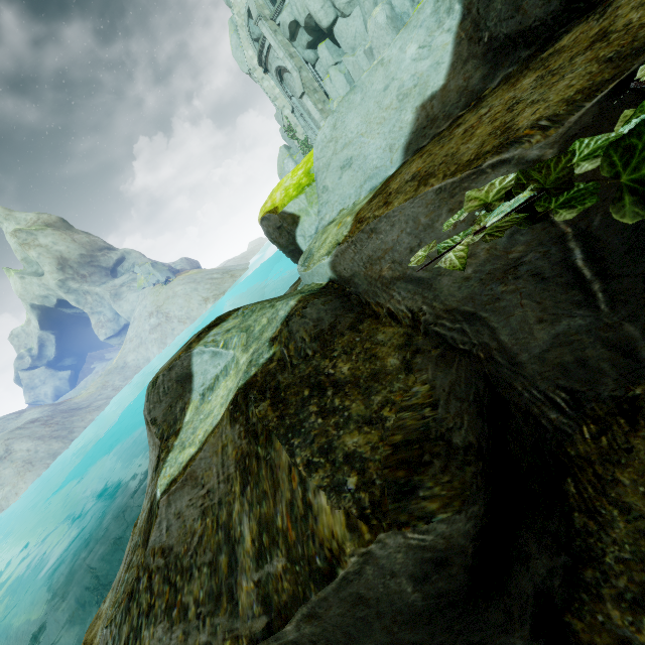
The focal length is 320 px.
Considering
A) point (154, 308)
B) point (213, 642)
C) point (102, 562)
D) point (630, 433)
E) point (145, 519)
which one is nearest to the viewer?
point (630, 433)

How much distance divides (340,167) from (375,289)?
1.76 meters

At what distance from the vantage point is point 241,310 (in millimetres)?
3596

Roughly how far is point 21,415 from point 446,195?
163 ft

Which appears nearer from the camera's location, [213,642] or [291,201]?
[213,642]

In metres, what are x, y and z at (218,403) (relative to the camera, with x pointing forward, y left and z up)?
(2.65, 0.86, -0.67)

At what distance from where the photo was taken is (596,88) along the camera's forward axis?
52.6 inches

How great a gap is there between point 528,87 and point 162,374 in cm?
358

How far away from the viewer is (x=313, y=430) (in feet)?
5.79

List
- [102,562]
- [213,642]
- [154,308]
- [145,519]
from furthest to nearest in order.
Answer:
[154,308] → [102,562] → [145,519] → [213,642]

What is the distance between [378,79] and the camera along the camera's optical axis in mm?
2832

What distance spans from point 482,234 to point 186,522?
2279mm

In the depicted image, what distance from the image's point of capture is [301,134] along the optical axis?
119 feet

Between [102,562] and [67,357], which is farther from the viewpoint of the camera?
[67,357]

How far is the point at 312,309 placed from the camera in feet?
8.45

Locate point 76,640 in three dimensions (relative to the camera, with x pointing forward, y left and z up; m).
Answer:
(16.81, 12.85, -16.58)

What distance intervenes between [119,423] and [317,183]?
32.7 meters

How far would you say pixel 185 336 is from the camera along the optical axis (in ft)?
136

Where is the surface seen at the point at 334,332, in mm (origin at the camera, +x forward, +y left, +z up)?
(2350, -84, -70)

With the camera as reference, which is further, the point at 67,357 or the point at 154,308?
the point at 67,357

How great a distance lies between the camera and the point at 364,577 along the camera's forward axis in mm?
1226

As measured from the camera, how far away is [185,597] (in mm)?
1769

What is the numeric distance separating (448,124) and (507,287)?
5.36 ft
